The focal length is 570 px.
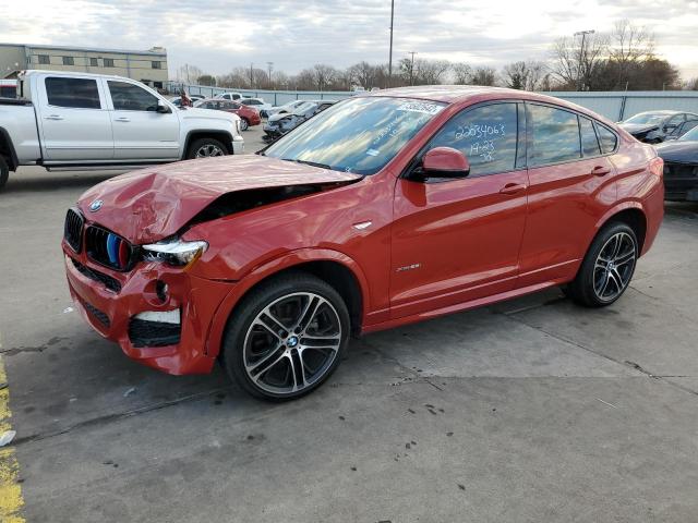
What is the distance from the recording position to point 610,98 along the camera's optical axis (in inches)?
1310

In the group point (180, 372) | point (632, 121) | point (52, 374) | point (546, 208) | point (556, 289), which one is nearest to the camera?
point (180, 372)

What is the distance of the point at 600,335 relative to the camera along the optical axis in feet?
14.6

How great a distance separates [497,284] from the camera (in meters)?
4.08

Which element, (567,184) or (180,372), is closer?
(180,372)

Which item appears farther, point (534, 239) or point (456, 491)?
point (534, 239)

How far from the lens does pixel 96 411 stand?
3148 mm

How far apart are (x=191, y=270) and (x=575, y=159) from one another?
311cm

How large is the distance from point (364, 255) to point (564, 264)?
6.57ft

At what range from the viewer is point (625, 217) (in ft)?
16.1

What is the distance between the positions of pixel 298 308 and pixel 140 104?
8.22 meters

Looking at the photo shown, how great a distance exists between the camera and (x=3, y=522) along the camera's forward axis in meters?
2.34

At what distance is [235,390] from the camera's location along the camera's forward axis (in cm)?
344

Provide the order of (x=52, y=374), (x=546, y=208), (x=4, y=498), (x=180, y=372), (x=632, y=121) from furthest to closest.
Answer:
(x=632, y=121)
(x=546, y=208)
(x=52, y=374)
(x=180, y=372)
(x=4, y=498)

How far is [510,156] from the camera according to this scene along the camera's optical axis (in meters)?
4.01

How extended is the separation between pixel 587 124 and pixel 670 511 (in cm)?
306

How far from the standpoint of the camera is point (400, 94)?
4238mm

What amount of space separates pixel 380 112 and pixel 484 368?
1.92m

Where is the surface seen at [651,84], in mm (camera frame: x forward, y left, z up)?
(62031, -33145, 19409)

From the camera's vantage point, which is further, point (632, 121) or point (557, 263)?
point (632, 121)

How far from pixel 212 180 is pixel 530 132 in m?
2.33

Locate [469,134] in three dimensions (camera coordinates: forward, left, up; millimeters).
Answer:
(3836, -816, 860)

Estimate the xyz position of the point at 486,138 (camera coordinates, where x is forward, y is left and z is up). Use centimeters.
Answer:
(392, -96, 85)
